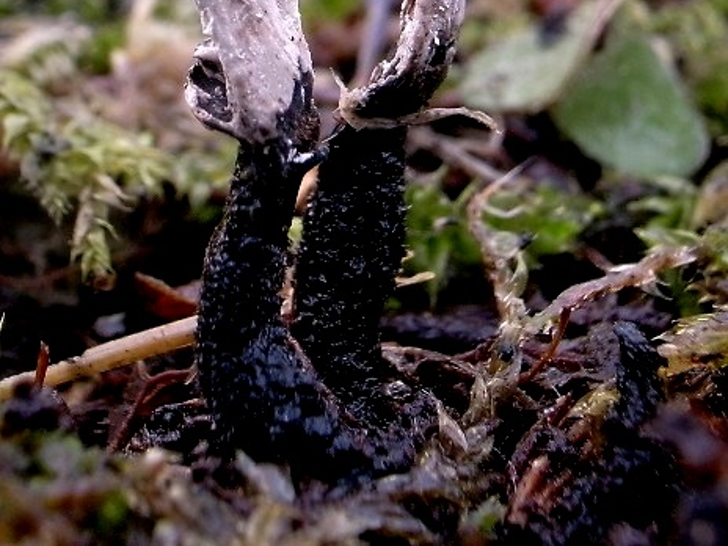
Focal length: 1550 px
Prompt: what depth is the thin stick located at x=109, y=356 at
Use inches.
Response: 3.1

Prompt: Where along the depth axis is the black textured stalk located at x=355, y=276, counting from the camera, in inches?
Response: 2.9

Prompt: When you look at this photo, can you tell me which of the two, point x=622, y=222 or point x=267, y=185, is positioned farther away from the camera that took it?
Response: point x=622, y=222

Prompt: How far from the camera would you say point x=338, y=234 is, in inches?
Response: 2.9

Prompt: The black fungal stalk located at x=273, y=126 — depth, in inches?
Response: 2.7

Prompt: distance from camera to point x=283, y=33, in inches?
Response: 2.7

Prompt: How much is the distance from point x=267, y=185 to the thin stick located at x=109, y=356, in inches?
Response: 0.6

